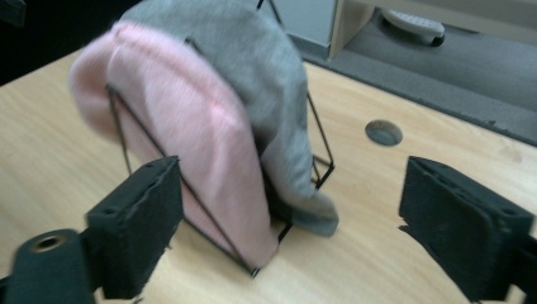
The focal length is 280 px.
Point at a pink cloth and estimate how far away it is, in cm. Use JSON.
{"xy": [190, 127], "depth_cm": 16.5}
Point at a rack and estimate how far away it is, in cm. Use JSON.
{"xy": [253, 271], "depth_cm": 25.8}
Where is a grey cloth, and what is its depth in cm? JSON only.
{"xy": [253, 62], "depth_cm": 19.8}
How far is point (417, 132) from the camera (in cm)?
37.1
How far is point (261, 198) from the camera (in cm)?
21.6
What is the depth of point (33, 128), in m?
0.388
